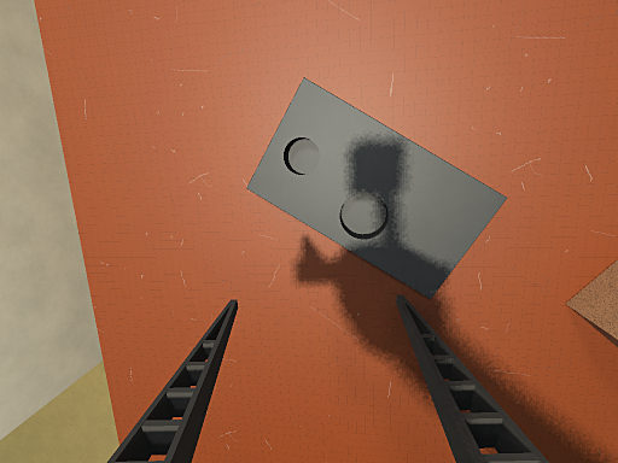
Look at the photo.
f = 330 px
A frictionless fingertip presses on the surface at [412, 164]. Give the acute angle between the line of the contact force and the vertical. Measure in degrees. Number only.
0
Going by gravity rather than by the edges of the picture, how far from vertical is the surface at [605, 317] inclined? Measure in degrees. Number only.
0
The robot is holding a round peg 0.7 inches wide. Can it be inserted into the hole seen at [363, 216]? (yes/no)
yes
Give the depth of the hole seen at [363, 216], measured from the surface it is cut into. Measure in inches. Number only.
0.8
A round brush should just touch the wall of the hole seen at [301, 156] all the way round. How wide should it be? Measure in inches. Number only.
1.2
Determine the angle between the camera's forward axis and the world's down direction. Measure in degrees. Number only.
15
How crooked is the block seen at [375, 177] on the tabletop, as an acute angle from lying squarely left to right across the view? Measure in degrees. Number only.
30
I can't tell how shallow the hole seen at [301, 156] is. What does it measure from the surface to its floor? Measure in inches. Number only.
0.8
